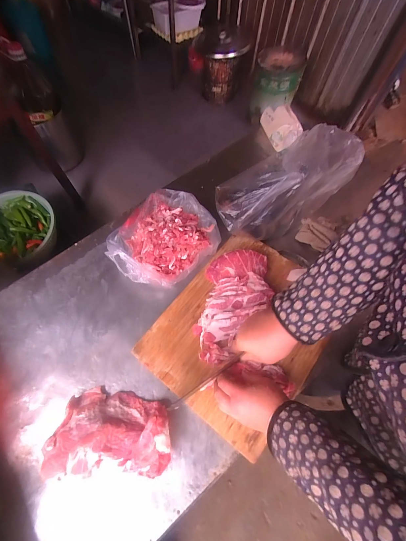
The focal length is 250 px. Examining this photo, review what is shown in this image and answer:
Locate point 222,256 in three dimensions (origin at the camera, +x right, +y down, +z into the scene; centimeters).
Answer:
(4.0, -3.2, 59.5)

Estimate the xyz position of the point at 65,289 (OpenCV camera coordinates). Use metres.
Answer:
(-0.338, 0.047, 0.578)

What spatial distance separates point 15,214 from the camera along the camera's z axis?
3.141 feet

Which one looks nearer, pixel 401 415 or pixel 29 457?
pixel 401 415

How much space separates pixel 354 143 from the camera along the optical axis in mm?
568

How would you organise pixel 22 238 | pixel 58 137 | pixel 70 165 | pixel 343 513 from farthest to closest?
pixel 70 165 > pixel 58 137 > pixel 22 238 > pixel 343 513

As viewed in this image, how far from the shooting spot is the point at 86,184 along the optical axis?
59.99 inches

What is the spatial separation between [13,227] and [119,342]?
768 mm

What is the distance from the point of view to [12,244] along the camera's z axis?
0.911 meters

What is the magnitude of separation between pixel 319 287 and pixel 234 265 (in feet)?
0.765

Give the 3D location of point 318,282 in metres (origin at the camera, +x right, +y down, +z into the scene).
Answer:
(0.154, 0.017, 0.360)

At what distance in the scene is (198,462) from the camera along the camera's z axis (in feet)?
1.455

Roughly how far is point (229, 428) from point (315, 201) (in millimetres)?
562

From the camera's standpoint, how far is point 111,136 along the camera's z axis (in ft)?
5.526

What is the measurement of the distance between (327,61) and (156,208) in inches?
63.43

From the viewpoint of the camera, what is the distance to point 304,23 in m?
1.577

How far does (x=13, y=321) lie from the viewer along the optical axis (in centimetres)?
53.8

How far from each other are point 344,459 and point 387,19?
185.3 centimetres

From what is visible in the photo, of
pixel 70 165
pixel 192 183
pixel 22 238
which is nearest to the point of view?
pixel 192 183

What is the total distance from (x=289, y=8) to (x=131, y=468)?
2291 mm

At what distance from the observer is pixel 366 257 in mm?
322

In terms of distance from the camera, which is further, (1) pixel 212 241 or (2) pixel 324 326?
(1) pixel 212 241

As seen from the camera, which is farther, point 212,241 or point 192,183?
point 192,183
